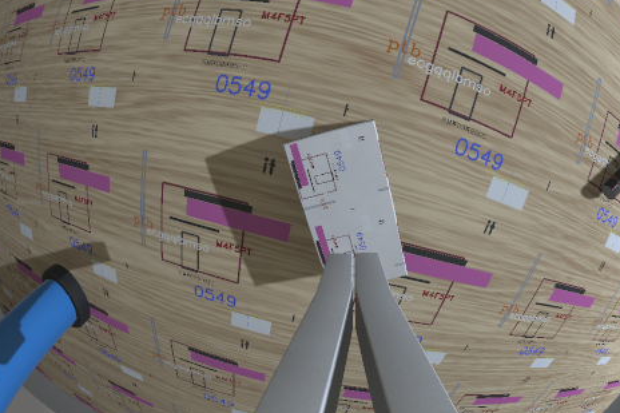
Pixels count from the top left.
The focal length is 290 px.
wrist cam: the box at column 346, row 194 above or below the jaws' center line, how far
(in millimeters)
13 millimetres up
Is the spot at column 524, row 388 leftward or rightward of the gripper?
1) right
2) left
1
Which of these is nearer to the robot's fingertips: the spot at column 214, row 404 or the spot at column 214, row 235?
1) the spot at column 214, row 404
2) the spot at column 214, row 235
2
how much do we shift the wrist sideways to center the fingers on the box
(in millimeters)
4 millimetres left
